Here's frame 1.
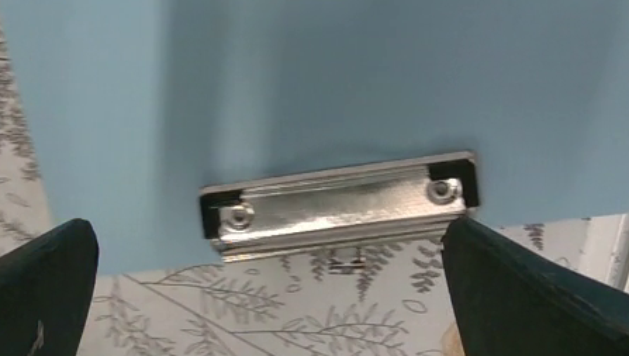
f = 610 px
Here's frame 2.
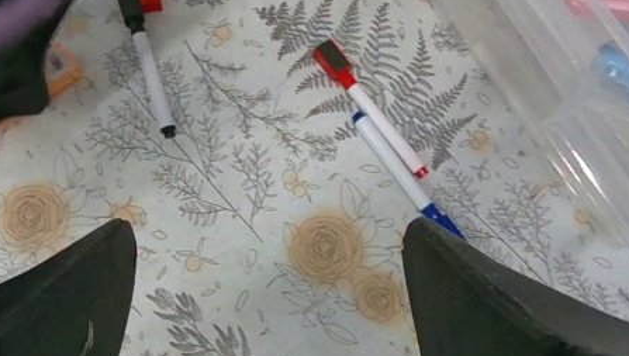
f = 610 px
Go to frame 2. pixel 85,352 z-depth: 4.2 inches
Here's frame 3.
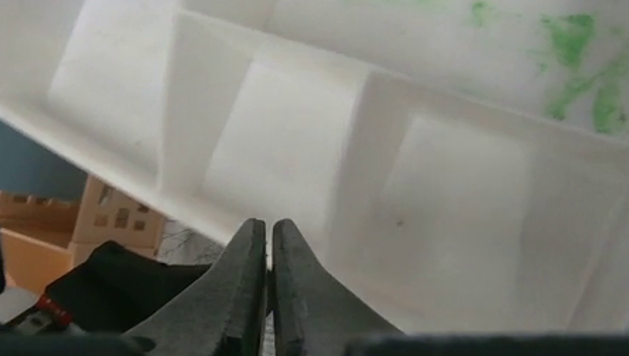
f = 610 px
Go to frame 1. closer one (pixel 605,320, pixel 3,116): Pixel 605,320
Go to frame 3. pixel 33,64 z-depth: 9.1 inches
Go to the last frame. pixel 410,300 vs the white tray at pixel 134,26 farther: The white tray at pixel 134,26
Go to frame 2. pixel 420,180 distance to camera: 15.0 inches
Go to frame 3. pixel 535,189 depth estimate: 6.6 inches
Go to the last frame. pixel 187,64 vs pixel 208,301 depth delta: 3.6 inches
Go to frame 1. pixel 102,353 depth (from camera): 9.8 inches
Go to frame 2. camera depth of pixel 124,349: 13.0 inches
